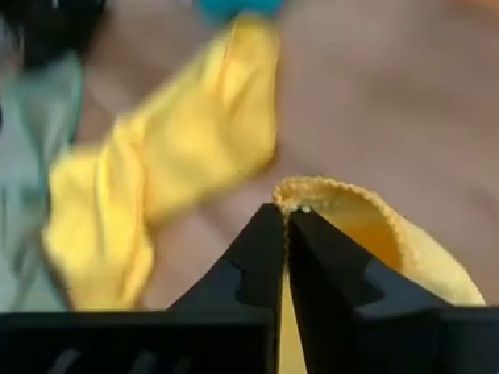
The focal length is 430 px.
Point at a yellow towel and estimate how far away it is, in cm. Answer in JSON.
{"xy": [184, 148], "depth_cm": 32.1}
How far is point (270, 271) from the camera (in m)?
0.068
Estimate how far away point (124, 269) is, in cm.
33.7
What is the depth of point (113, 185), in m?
0.351
